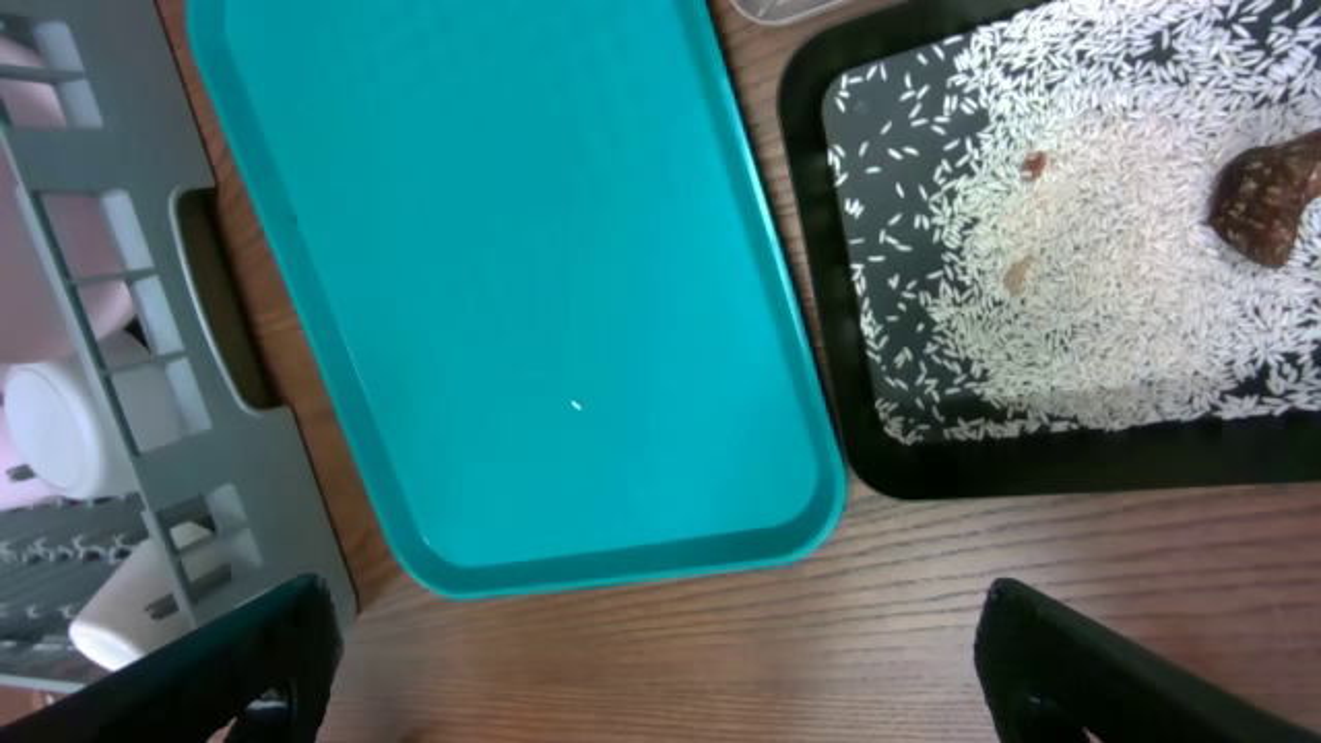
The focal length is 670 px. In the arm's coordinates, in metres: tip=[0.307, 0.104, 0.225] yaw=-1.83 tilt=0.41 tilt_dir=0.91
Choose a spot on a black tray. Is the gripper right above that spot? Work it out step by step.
Black tray: pixel (1260, 450)
Where the gripper would land: (846, 319)
Error right in the picture ~ 0.154 m
Error up in the picture ~ -0.037 m
Picture right, in the arm's axes = (cos(yaw), sin(yaw)) = (cos(-1.83), sin(-1.83)) = (-0.256, -0.967)
Picture up, in the arm's axes = (-sin(yaw), cos(yaw)) = (0.967, -0.256)
Move = error right * picture right + error up * picture up = 0.154 * (-0.256, -0.967) + (-0.037) * (0.967, -0.256) = (-0.075, -0.139) m
Target = tip + move = (0.307, 0.104) + (-0.075, -0.139) = (0.232, -0.035) m
Distance to move = sqrt((-0.075)**2 + (-0.139)**2) = 0.158 m
Lined up (within 0.02 m)? 0.158 >= 0.02, so no
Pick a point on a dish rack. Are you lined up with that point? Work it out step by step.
Dish rack: pixel (228, 477)
Where the gripper would land: (846, 319)
Error right in the picture ~ -0.368 m
Error up in the picture ~ -0.122 m
Picture right, in the arm's axes = (cos(yaw), sin(yaw)) = (cos(-1.83), sin(-1.83)) = (-0.256, -0.967)
Picture up, in the arm's axes = (-sin(yaw), cos(yaw)) = (0.967, -0.256)
Move = error right * picture right + error up * picture up = -0.368 * (-0.256, -0.967) + (-0.122) * (0.967, -0.256) = (-0.024, 0.387) m
Target = tip + move = (0.307, 0.104) + (-0.024, 0.387) = (0.283, 0.491) m
Distance to move = sqrt((-0.024)**2 + 0.387**2) = 0.388 m
Lined up (within 0.02 m)? 0.388 >= 0.02, so no
